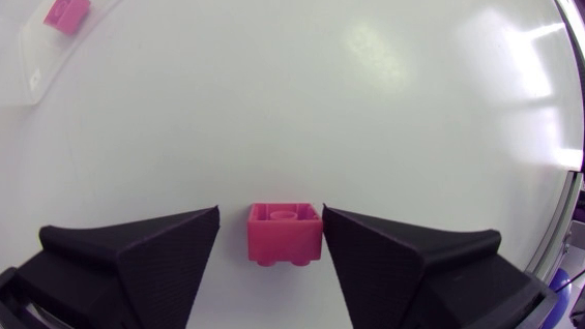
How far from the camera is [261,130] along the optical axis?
0.122 meters

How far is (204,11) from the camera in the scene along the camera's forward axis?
11.3cm

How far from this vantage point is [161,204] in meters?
0.119

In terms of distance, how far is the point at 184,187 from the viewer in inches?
4.73

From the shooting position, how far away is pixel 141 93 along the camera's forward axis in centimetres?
11.3

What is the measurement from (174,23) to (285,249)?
0.142m

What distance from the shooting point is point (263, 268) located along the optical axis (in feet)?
0.420

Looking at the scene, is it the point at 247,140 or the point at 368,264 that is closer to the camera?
the point at 368,264

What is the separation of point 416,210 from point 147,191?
166 millimetres

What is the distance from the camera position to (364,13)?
12.2cm

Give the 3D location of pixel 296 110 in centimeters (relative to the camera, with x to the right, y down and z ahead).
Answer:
(0.2, -2.9, 12.3)

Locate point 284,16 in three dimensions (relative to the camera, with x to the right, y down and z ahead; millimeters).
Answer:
(-3, -87, 118)

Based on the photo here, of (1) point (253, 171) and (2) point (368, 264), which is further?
(1) point (253, 171)

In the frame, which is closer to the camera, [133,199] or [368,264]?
[368,264]

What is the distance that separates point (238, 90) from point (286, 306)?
13.5 centimetres

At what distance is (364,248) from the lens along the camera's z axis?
6.8 cm

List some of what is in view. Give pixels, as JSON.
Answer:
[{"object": "pink brick", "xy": [66, 11]}, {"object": "container", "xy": [10, 45]}]

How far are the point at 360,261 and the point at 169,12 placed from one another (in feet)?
0.545
